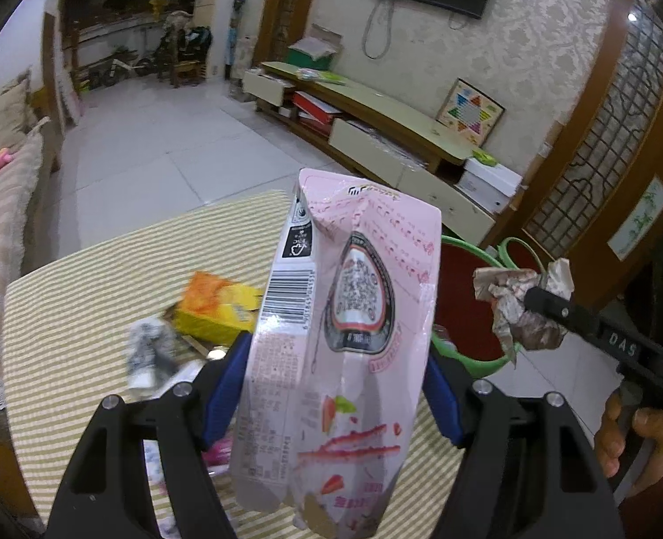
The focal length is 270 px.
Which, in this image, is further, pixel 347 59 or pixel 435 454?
pixel 347 59

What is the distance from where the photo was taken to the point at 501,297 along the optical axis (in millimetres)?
183

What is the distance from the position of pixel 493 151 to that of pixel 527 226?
0.44m

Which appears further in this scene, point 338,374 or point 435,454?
point 435,454

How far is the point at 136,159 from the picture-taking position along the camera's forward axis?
1.16m

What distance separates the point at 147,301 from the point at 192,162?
123.6cm

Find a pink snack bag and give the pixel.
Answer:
(345, 323)

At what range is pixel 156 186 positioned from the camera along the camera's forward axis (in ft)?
3.46

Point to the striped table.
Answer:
(93, 305)

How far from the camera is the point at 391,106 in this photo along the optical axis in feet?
4.04

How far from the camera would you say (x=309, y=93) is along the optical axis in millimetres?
1356

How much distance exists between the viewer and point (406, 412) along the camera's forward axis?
0.08m

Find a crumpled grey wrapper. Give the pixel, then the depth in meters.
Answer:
(148, 353), 0.183 meters

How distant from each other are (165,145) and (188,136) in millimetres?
165

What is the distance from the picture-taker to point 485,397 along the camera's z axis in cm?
6.4

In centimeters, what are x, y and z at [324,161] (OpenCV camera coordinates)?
(-4.3, -61.0, 145.4)

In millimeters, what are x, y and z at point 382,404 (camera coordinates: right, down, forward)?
(17, 45, 82)

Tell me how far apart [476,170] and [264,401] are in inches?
48.06

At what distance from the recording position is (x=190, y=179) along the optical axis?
1132 millimetres

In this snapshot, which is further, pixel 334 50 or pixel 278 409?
pixel 334 50
